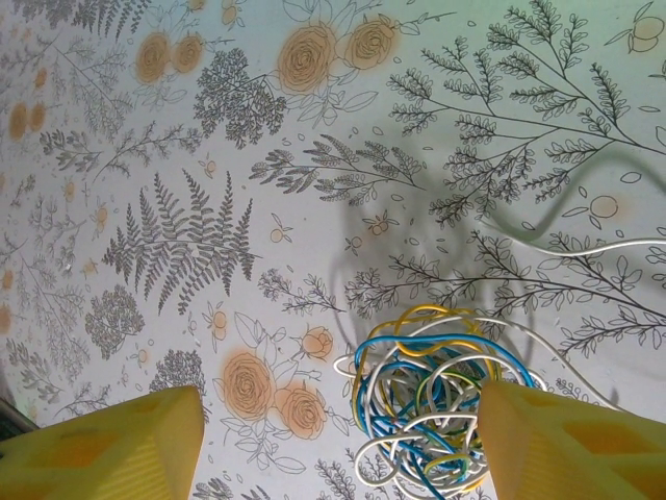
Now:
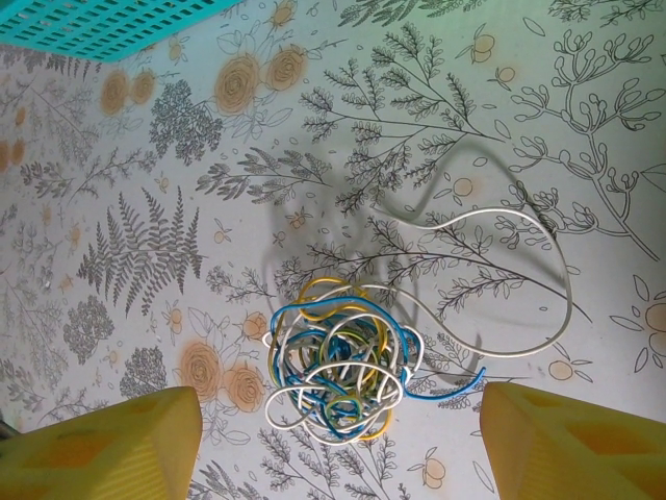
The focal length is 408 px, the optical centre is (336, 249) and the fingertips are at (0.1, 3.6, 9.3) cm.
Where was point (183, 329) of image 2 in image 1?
[228, 336]
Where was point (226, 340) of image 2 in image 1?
[280, 354]
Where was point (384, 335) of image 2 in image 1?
[498, 380]
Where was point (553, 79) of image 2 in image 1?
out of view
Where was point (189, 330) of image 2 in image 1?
[235, 338]
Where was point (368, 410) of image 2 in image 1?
[475, 468]
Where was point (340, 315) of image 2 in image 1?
[445, 351]
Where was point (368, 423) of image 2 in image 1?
[470, 480]
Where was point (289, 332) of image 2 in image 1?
[380, 367]
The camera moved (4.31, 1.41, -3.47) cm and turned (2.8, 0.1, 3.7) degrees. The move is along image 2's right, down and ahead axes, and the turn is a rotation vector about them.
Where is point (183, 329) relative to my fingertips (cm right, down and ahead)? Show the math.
In image 1: (228, 336)
Lens distortion: small
Without the rotation = (228, 336) rotated by (-2.8, -0.1, -3.7) degrees = (232, 364)
Shift in x = 232 − 183 = 49 px
Pixels from centre = 232 − 336 = -104 px
Depth = (focal length × move right − pixels from centre × move ahead) / shift = (408 × 4.31 − (-104) × (-3.47)) / 49 = (1758.48 − 360.88) / 49 = 1397.6 / 49 = 28.5 cm
Right of the camera = (x − centre x) × depth / focal length = (183 − 336) × 28.5 / 408 = -10.7 cm
Down from the camera = (y − centre y) × depth / focal length = (329 − 249) × 28.5 / 408 = 5.6 cm
Offset = (right, down, depth) − fingertips = (-10.7, 5.6, 28.5) − (0.1, 3.6, 9.3) = (-10.8, 2.0, 19.2) cm
Between the fingers? no
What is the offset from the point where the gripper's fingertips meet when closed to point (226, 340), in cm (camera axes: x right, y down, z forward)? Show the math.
In image 1: (280, 354)
Lens distortion: small
Without the rotation = (280, 354) rotated by (-2.8, -0.1, -3.7) degrees = (286, 379)
Shift in x = 286 − 226 = 60 px
Pixels from centre = 286 − 336 = -50 px
Depth = (focal length × move right − pixels from centre × move ahead) / shift = (408 × 4.31 − (-50) × (-3.47)) / 60 = (1758.48 − 173.5) / 60 = 1584.98 / 60 = 26.4 cm
Right of the camera = (x − centre x) × depth / focal length = (226 − 336) × 26.4 / 408 = -7.1 cm
Down from the camera = (y − centre y) × depth / focal length = (340 − 249) × 26.4 / 408 = 5.9 cm
Offset = (right, down, depth) − fingertips = (-7.1, 5.9, 26.4) − (0.1, 3.6, 9.3) = (-7.2, 2.3, 17.1) cm
Between the fingers? no
